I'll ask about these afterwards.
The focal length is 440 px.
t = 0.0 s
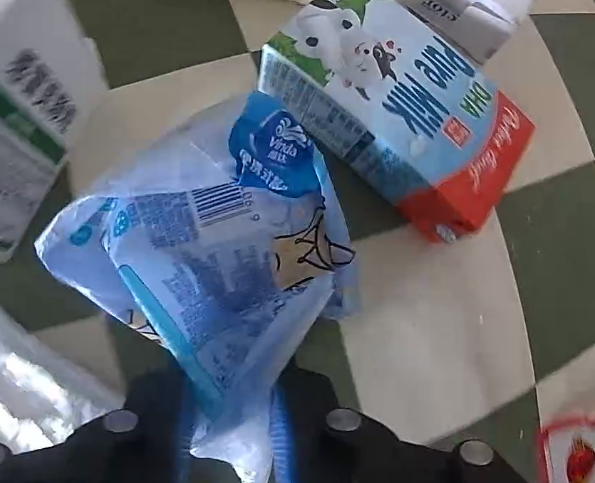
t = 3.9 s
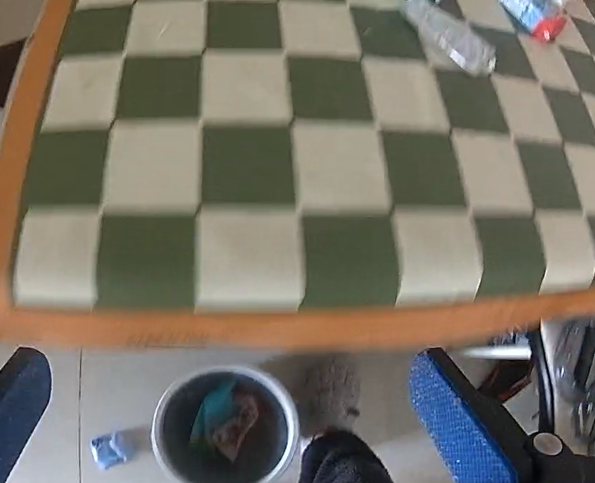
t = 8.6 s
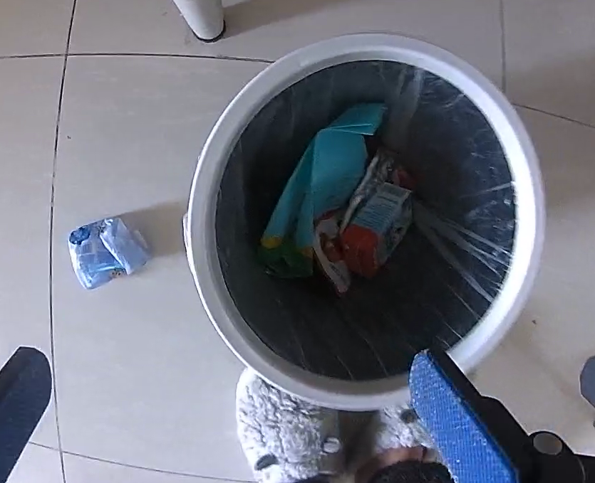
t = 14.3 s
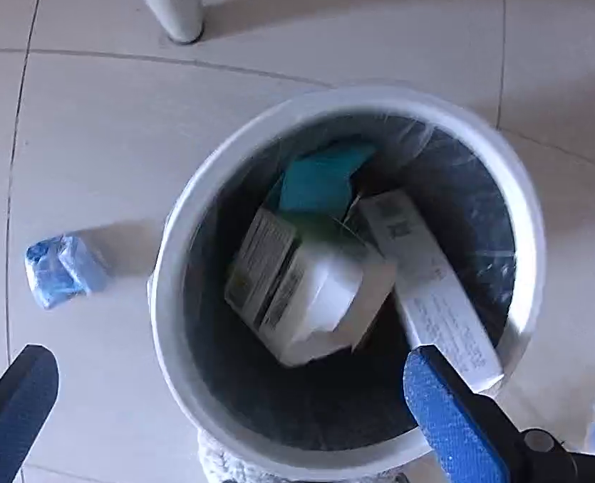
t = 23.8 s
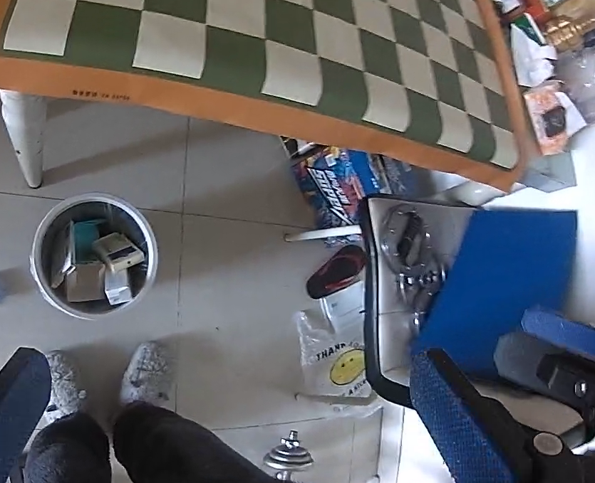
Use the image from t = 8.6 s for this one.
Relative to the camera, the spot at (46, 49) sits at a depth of 46.1 centimeters.
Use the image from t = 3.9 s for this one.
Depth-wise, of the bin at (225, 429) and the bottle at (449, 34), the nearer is the bottle.
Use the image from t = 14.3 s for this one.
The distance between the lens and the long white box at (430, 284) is 29.5 centimeters.
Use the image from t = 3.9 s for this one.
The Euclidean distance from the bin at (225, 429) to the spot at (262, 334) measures 61.0 centimeters.
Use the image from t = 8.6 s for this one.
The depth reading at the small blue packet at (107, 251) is 48.7 centimeters.
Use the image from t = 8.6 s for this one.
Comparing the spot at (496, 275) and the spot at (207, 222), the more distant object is the spot at (496, 275).
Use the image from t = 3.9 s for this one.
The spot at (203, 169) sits 32.2 centimeters from the camera.
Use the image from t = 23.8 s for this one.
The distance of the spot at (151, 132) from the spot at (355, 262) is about 73.6 centimeters.
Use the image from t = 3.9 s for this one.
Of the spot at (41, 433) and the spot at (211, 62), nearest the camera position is the spot at (211, 62).
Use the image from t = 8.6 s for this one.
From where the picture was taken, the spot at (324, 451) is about 48.8 centimeters away.
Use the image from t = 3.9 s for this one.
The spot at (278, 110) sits 35.0 centimeters from the camera.
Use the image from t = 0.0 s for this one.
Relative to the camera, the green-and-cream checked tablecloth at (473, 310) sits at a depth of 16.1 centimeters.
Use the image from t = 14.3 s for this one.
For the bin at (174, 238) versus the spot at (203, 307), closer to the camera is the bin at (174, 238).
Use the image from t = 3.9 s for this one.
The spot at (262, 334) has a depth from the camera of 32.0 centimeters.
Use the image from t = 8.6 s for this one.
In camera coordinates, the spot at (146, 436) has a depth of 55.7 centimeters.
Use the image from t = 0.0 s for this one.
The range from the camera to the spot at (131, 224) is 9.3 centimeters.
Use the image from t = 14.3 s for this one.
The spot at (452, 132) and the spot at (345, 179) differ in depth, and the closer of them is the spot at (452, 132).
